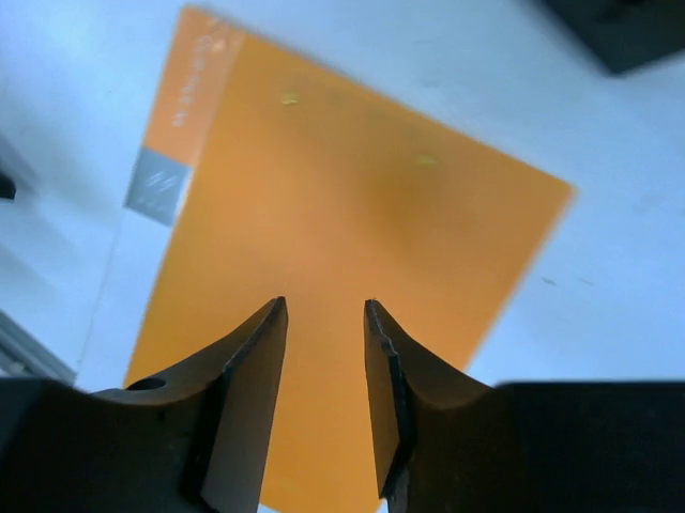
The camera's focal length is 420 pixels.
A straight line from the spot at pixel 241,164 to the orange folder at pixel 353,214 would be 7.9 cm long.
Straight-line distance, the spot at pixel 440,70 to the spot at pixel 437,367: 20.4 cm.
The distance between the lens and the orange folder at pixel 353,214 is 26.7 cm.
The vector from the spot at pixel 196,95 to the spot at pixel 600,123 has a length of 24.1 cm.
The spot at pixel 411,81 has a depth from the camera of 24.3 cm.
